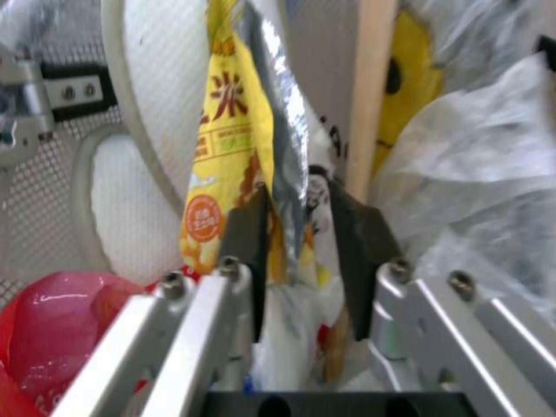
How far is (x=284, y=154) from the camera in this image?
0.383ft

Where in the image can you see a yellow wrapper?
(232, 116)

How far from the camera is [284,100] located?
114 mm

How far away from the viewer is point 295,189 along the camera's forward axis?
0.12 metres
